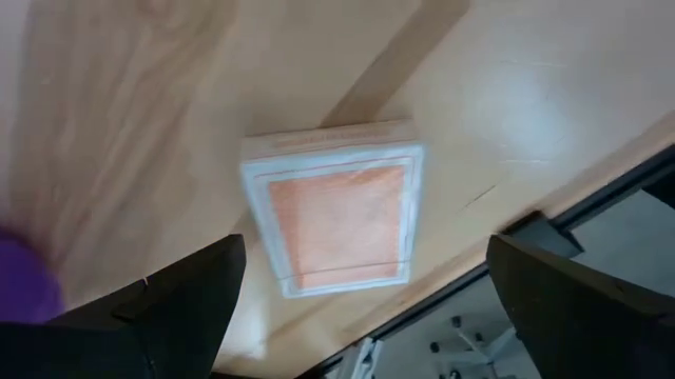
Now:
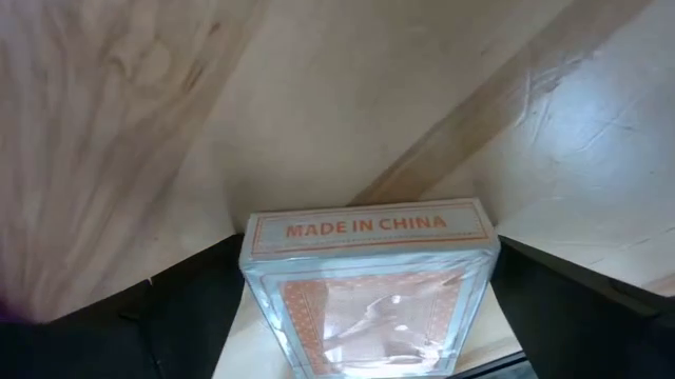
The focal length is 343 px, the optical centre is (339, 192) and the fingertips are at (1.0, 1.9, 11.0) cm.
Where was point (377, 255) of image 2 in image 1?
[339, 155]
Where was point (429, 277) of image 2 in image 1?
[379, 173]
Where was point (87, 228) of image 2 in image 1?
[111, 157]
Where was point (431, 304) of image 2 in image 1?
[384, 201]
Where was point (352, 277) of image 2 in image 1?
[322, 176]
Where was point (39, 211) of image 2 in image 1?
[73, 142]
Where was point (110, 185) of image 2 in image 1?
[135, 117]
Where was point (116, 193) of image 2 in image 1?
[139, 123]
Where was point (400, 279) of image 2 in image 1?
[357, 177]
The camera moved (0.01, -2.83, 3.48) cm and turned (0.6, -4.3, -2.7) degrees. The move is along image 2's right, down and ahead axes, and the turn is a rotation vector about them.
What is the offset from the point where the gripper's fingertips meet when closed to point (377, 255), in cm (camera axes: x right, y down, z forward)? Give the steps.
In image 1: (339, 155)
Lens distortion: small
With the camera's turn undone = (339, 155) rotated by (-0.6, 4.3, 2.7) degrees = (366, 159)
Shift in y = 159 - 255 = -96 px
Pixels from centre = 159 - 192 = -33 px
Depth = (focal length × move down - pixels from centre × move ahead) / shift = (343 × (-2.83) - (-33) × 3.48) / (-96) = (-970.69 - (-114.84)) / (-96) = -855.85 / (-96) = 8.9 cm
Right of the camera = (x - centre x) × depth / focal length = (377 - 339) × 8.9 / 343 = 1.0 cm
Down from the camera = (y - centre y) × depth / focal length = (255 - 192) × 8.9 / 343 = 1.6 cm
Offset = (right, down, depth) - fingertips = (1.0, 1.6, 8.9) - (1.0, 1.9, 11.0) = (0.0, -0.3, -2.1) cm
Between the fingers? yes
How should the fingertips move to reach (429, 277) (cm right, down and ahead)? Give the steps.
In image 1: (379, 173)
Lens distortion: small
With the camera's turn undone = (379, 173) rotated by (-0.6, 4.3, 2.7) degrees = (406, 179)
Shift in y = 179 - 277 = -98 px
Pixels from centre = 179 - 192 = -13 px
Depth = (focal length × move down - pixels from centre × move ahead) / shift = (343 × (-2.83) - (-13) × 3.48) / (-98) = (-970.69 - (-45.24)) / (-98) = -925.45 / (-98) = 9.4 cm
Right of the camera = (x - centre x) × depth / focal length = (429 - 339) × 9.4 / 343 = 2.5 cm
Down from the camera = (y - centre y) × depth / focal length = (277 - 192) × 9.4 / 343 = 2.3 cm
Offset = (right, down, depth) - fingertips = (2.5, 2.3, 9.4) - (1.0, 1.9, 11.0) = (1.5, 0.4, -1.6) cm
Between the fingers? yes
